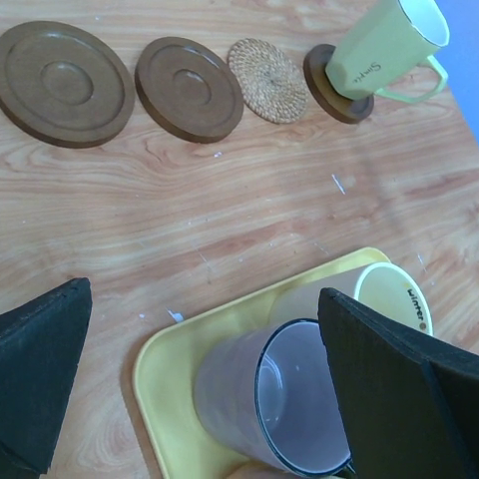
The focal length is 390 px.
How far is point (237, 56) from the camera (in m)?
0.414
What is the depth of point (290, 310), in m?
0.318
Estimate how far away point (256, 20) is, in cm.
45.8
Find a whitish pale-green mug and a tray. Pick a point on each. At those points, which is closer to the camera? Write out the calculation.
Whitish pale-green mug: pixel (399, 35), depth ≈ 38.5 cm
Tray: pixel (189, 454), depth ≈ 26.9 cm
Comparison: 26.9 < 38.5
Closer: tray
